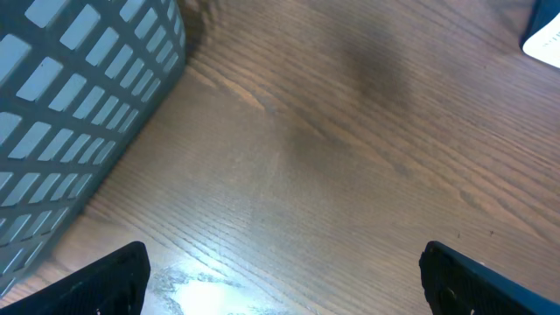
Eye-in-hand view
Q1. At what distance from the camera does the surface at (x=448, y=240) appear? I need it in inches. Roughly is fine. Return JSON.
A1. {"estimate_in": 12}

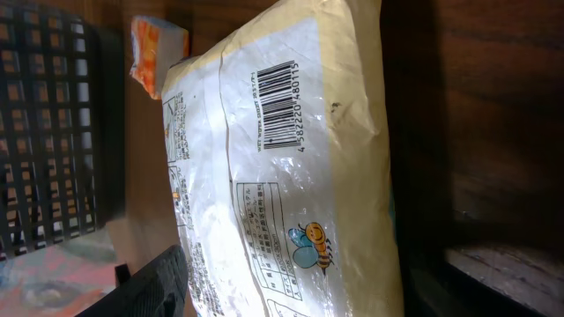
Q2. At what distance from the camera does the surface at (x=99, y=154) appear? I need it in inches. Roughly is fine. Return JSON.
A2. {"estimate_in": 17}

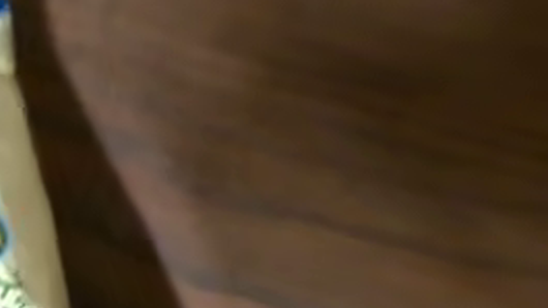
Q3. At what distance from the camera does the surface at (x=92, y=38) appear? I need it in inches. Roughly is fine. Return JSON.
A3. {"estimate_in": 8}

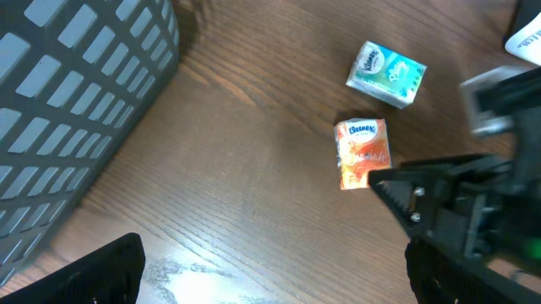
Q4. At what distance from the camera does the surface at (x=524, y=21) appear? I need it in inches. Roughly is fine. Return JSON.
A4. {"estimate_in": 13}

